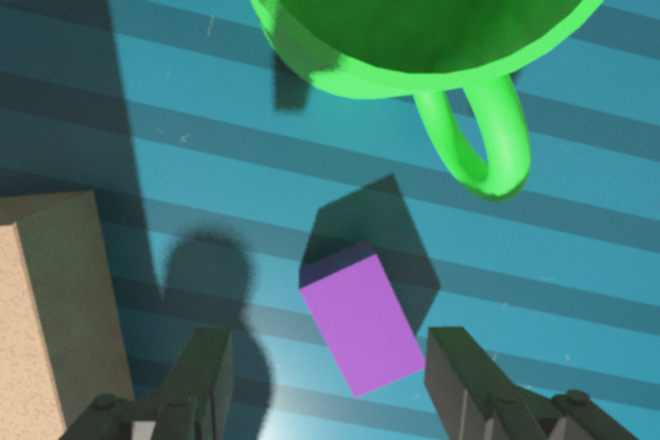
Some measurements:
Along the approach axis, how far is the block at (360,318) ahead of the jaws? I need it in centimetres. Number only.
4.4

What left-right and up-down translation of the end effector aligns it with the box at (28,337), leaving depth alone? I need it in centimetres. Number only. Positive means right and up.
(-9.1, 0.3)

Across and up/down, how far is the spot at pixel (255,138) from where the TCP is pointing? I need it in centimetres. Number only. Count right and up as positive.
(-2.5, 5.8)

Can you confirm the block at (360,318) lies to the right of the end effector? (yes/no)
Yes

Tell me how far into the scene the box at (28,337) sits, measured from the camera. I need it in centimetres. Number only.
15.7

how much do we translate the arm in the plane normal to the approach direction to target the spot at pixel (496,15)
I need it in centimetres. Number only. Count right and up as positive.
(5.1, 9.6)

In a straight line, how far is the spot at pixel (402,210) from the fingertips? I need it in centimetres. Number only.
8.2

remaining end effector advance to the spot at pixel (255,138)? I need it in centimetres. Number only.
6.9

